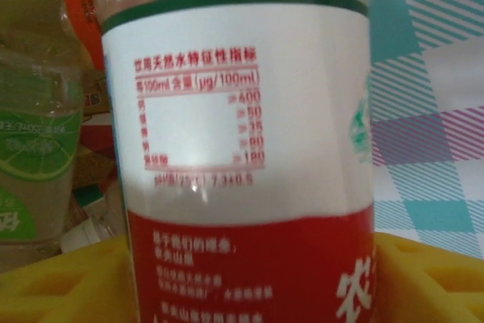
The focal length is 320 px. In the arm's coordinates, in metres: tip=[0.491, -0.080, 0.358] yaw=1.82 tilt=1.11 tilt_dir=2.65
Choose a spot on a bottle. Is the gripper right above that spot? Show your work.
Bottle: at (236, 38)
Going straight down, the gripper lands at: (51, 235)
Error right in the picture: about -0.042 m, after correcting for the viewing angle (in raw pixels, the point is right of the landing spot)
Error up in the picture: about 0.039 m
Picture right, in the arm's axes = (cos(yaw), sin(yaw)) = (cos(1.82), sin(1.82)) = (-0.247, 0.969)
Picture up, in the arm's axes = (-sin(yaw), cos(yaw)) = (-0.969, -0.247)
Move = error right * picture right + error up * picture up = -0.042 * (-0.247, 0.969) + 0.039 * (-0.969, -0.247) = (-0.027, -0.050) m
Goal = tip + move = (0.491, -0.080) + (-0.027, -0.050) = (0.464, -0.130) m
Length of the move = sqrt((-0.027)^2 + (-0.050)^2) = 0.057 m
Lined up (within 0.02 m)? 0.057 >= 0.02, so no
